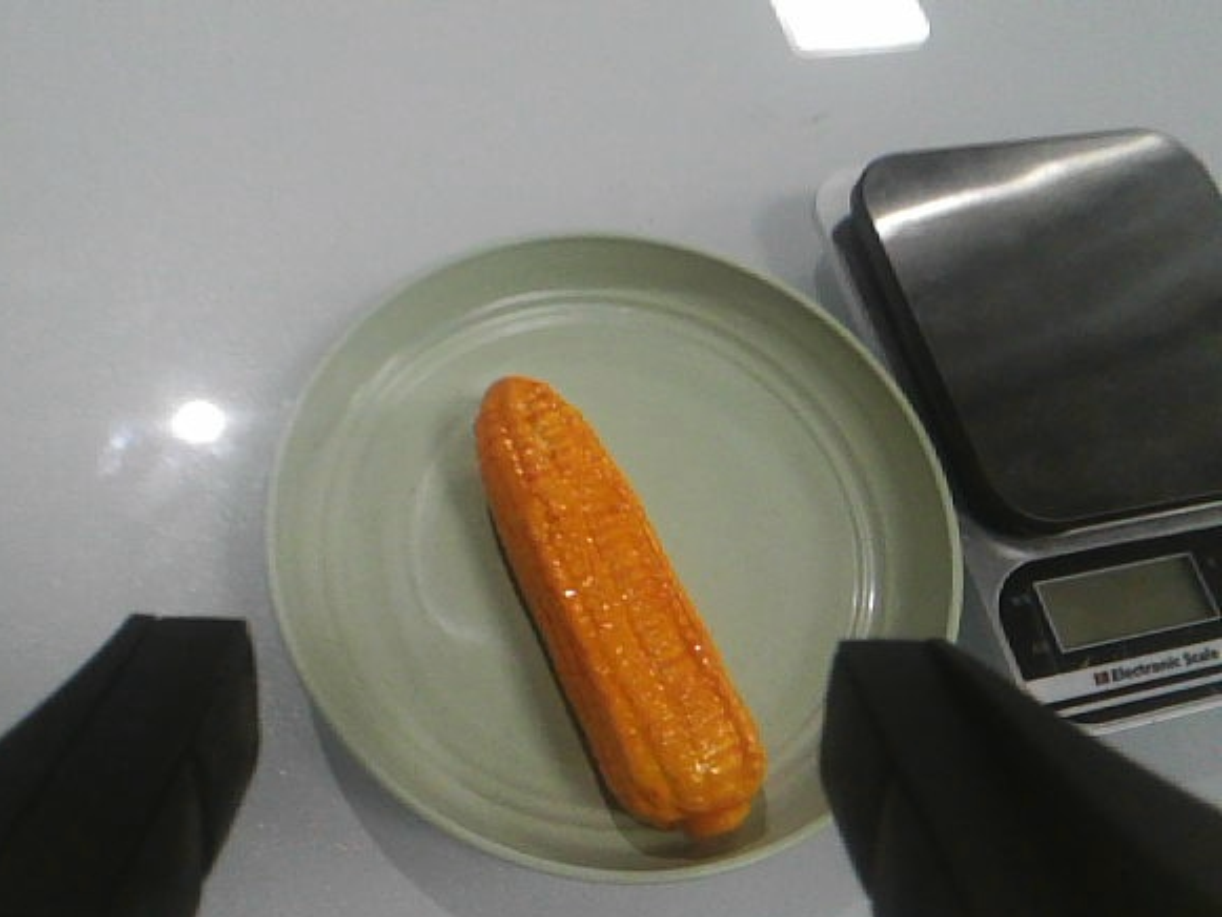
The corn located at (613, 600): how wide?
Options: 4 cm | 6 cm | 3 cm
4 cm
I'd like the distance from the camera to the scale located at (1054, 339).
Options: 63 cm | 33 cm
33 cm
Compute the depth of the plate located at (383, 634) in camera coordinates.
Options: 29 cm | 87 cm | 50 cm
29 cm
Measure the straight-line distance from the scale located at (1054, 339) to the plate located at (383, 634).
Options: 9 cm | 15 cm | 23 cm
23 cm
